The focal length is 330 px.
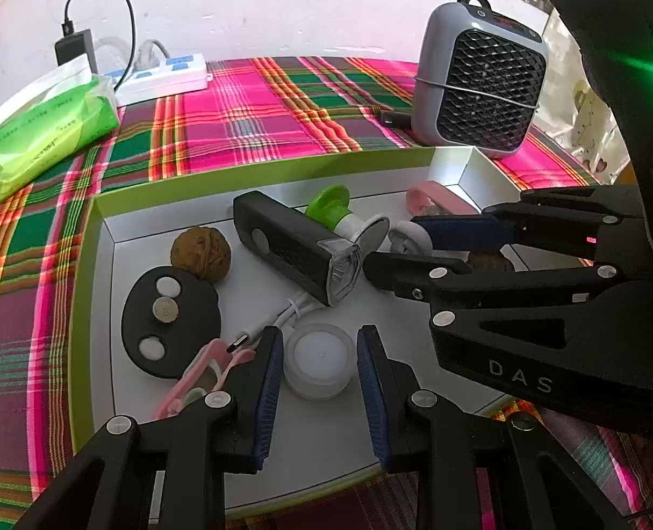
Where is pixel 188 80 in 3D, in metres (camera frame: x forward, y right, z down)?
(0.288, -0.145, -0.194)

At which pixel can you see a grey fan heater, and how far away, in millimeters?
(481, 85), 208 millimeters

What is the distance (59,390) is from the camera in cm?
10.4

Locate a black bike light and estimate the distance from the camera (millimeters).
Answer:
(298,251), 129 millimeters

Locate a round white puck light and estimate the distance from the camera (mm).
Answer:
(320, 360), 114 mm

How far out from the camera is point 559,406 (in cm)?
6.4

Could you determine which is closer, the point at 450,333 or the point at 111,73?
the point at 450,333

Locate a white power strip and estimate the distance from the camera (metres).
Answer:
(164, 74), 0.274 metres

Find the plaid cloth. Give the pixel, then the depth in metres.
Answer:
(238, 113), 0.269 metres

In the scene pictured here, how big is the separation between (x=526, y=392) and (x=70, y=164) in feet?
1.024

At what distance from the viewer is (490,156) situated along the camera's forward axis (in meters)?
0.265

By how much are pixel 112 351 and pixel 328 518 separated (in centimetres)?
11.1

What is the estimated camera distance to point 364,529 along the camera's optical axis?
93 mm

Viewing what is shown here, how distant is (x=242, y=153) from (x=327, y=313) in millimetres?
135

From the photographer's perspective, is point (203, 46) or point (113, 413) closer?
point (113, 413)

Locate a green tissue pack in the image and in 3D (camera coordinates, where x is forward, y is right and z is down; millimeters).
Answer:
(45, 128), at (180, -229, -109)

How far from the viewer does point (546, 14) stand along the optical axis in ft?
1.434

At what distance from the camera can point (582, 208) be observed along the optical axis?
0.117 m

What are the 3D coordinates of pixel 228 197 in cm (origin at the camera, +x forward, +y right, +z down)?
(16.7, -5.2, -3.5)

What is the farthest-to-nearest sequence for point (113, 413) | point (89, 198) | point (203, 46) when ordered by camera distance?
point (203, 46) > point (89, 198) > point (113, 413)

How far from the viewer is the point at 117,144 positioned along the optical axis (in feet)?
0.732

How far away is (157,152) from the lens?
0.213m

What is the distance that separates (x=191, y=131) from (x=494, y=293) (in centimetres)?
24.5
